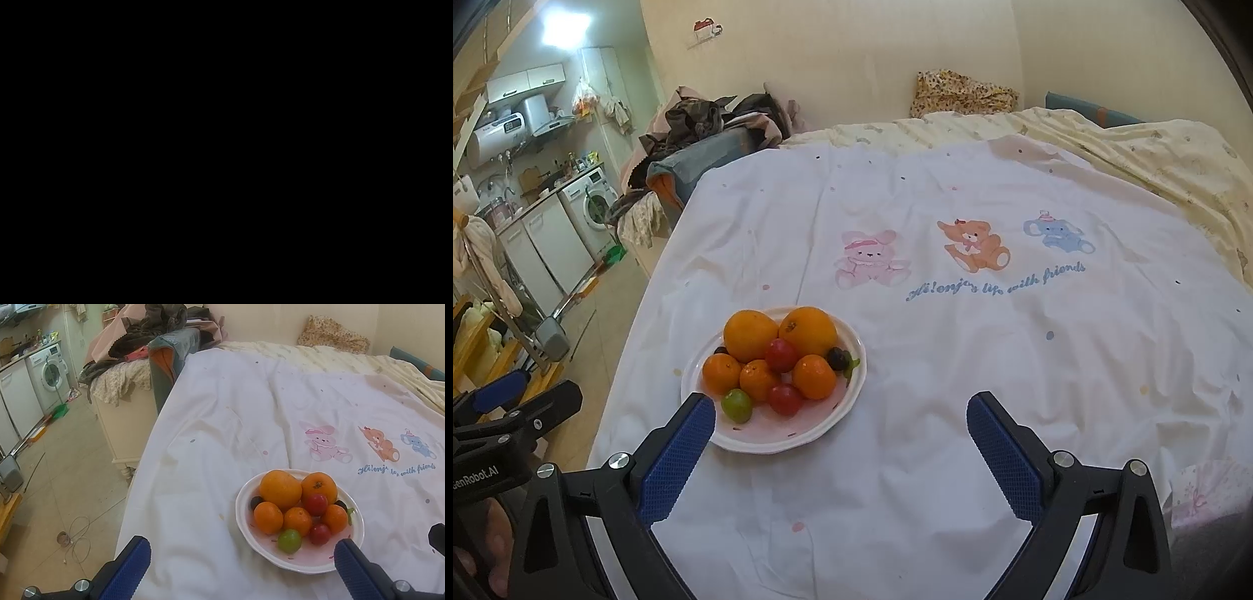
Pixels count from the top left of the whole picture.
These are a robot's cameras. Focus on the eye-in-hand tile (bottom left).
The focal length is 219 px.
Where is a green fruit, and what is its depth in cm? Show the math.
Position in the image: (290, 540)
Edge pixels: (284, 552), (295, 529)
Size in pixels = sqrt((295 - 284)**2 + (552 - 529)**2) = 25 px
Real size ~ 3.3 cm
Distance = focal length * real size / size in pixels = 219 * 3.3 / 25 = 28.9 cm
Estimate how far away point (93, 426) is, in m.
1.450
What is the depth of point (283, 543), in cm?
26.7
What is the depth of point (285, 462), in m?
0.405
